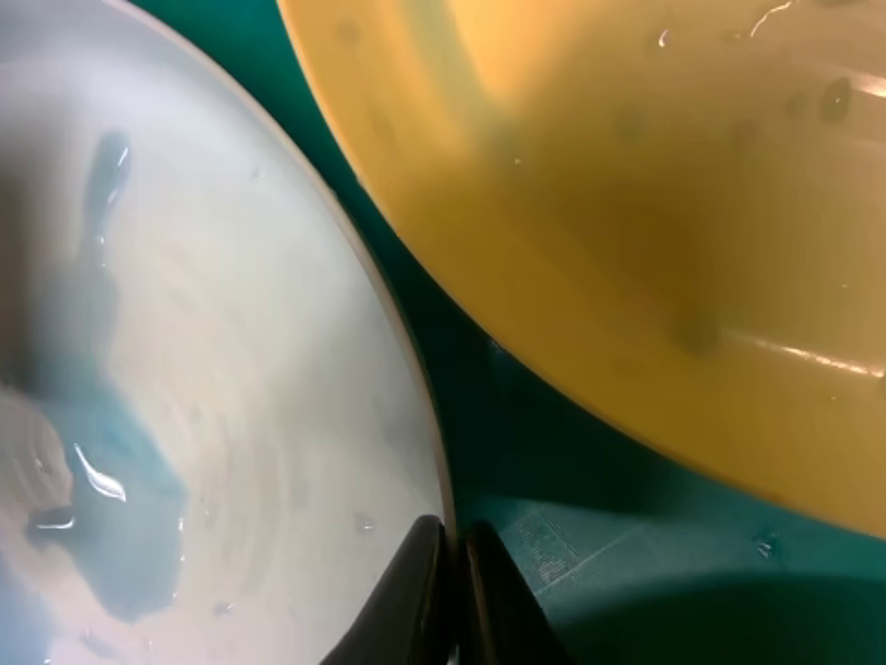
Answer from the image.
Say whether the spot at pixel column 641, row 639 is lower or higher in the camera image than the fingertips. lower
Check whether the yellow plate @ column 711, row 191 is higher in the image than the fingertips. yes
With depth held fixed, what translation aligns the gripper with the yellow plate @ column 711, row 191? right: 3.7 centimetres, up: 5.4 centimetres
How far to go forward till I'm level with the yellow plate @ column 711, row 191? ~1.3 centimetres
